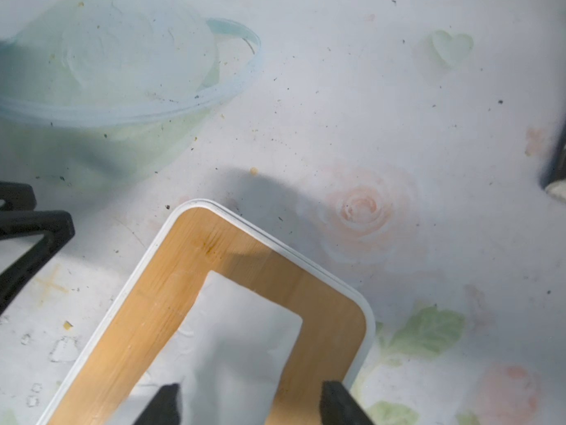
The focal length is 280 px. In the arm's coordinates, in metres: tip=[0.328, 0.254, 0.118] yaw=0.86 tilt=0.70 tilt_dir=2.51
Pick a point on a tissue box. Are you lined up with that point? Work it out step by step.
Tissue box: at (186, 254)
Spot straight below the gripper: (253, 348)
Gap right in the image ≈ -0.035 m
Gap up in the image ≈ 0.053 m
Image right, in the arm's axes = (cos(yaw), sin(yaw)) = (cos(0.86), sin(0.86)) = (0.652, 0.758)
Image up, in the arm's axes = (-sin(yaw), cos(yaw)) = (-0.758, 0.652)
Move = gap right × image right + gap up × image up = -0.035 × (0.652, 0.758) + 0.053 × (-0.758, 0.652) = (-0.063, 0.008) m
Goal = tip + move = (0.328, 0.254) + (-0.063, 0.008) = (0.265, 0.262) m
Length of the move = √((-0.063)² + 0.008²) = 0.064 m
Lined up (within 0.02 m)? 0.064 ≥ 0.02, so no
